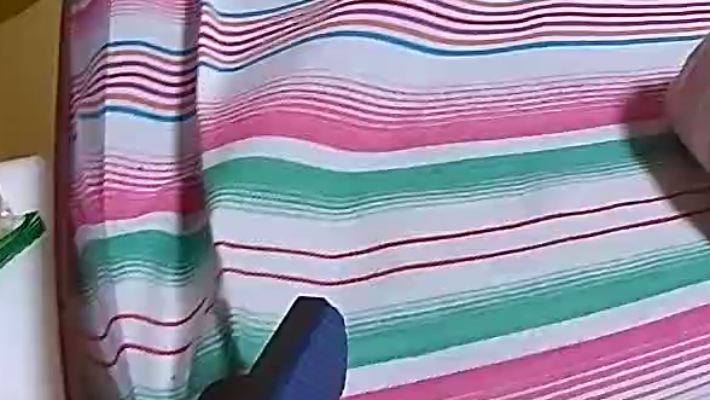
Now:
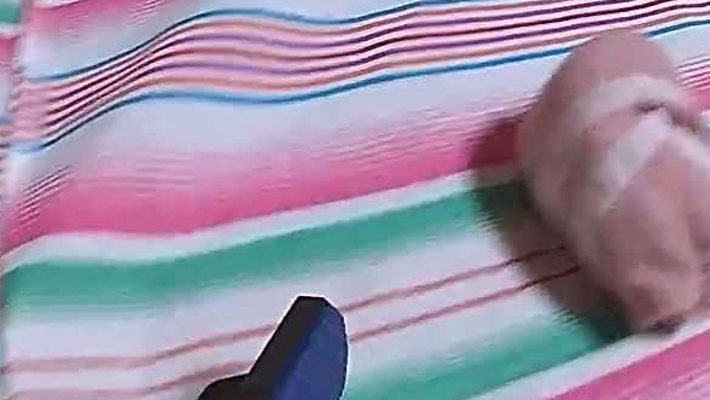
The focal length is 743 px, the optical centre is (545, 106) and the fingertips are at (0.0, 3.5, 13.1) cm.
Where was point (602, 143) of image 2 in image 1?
out of view
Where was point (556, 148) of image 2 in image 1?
[704, 103]
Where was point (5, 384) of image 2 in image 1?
[200, 270]
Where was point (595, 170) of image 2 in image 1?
out of view
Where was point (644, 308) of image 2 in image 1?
out of view
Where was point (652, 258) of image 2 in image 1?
out of view
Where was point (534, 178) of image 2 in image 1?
[683, 129]
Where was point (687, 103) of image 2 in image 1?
out of view
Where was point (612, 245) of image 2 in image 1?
out of view
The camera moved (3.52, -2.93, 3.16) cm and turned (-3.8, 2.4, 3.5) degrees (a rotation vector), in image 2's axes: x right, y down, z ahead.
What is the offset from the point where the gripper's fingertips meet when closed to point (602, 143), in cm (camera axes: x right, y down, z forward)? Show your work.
Same point in image 1: out of view, so can't triangulate
Depth ≈ 17.3 cm
Right of the camera = (x - centre x) * depth / focal length = (602 - 545) * 17.3 / 743 = 1.3 cm
Down from the camera = (y - centre y) * depth / focal length = (143 - 106) * 17.3 / 743 = 0.9 cm
From the fingertips = (right, down, depth) - fingertips = (1.3, 0.9, 17.3) - (0.0, 3.5, 13.1) = (1.3, -2.6, 4.2) cm
Would the fingertips close on that exact spot? no
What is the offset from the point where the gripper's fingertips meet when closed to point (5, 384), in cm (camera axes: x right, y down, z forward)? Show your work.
Same point in image 1: (200, 270)
Lens distortion: too large to triangulate
Depth ≈ 11.8 cm
Right of the camera ≈ -11.4 cm
Down from the camera ≈ 5.9 cm
From the fingertips = (right, down, depth) - fingertips = (-11.4, 5.9, 11.8) - (0.0, 3.5, 13.1) = (-11.4, 2.4, -1.3) cm
Would the fingertips close on that exact spot? no
